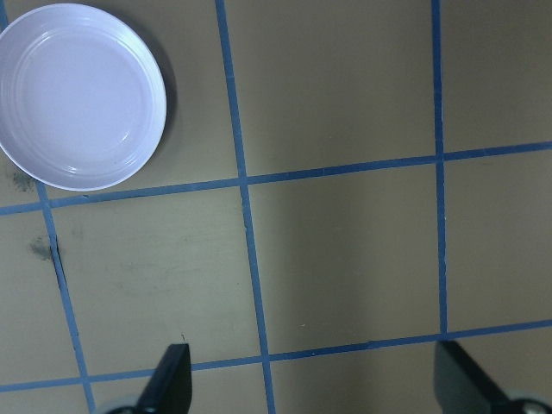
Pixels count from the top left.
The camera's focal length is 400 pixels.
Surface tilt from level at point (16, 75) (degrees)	24 degrees
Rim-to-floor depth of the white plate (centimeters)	2 cm
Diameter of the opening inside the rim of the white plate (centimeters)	19 cm
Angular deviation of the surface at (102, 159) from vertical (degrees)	76 degrees
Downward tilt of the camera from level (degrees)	78 degrees
